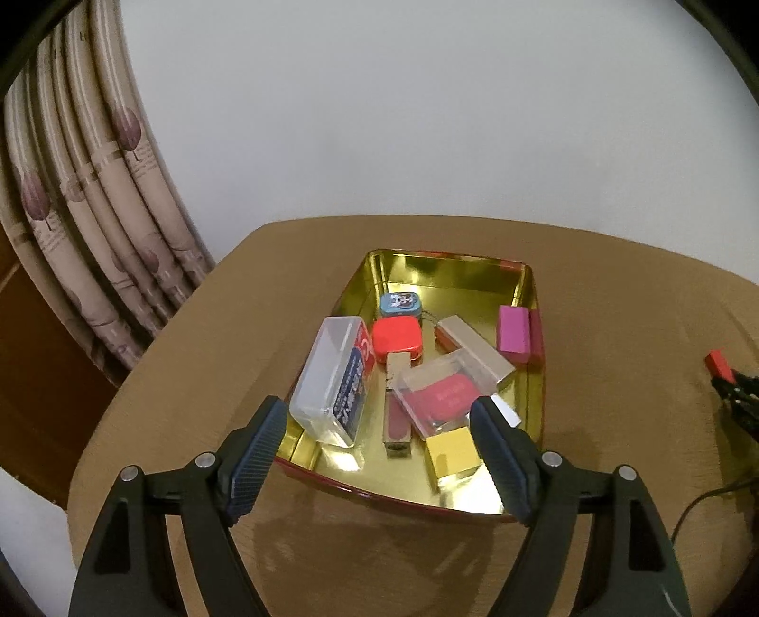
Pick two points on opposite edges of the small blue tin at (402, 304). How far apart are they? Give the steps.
True size: about 4.1 cm
Opposite edges: (379, 303), (421, 306)
Apparent size = sqrt((421 - 379)^2 + (306 - 303)^2) = 42 px
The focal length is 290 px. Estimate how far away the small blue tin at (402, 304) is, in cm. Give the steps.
Depth = focal length * true size / apparent size = 290 * 4.1 / 42 = 28.3 cm
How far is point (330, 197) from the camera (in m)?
0.510
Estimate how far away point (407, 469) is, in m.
0.192
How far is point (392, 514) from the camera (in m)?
0.170
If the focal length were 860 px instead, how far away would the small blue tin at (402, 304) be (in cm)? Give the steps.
Depth = focal length * true size / apparent size = 860 * 4.1 / 42 = 84.0 cm
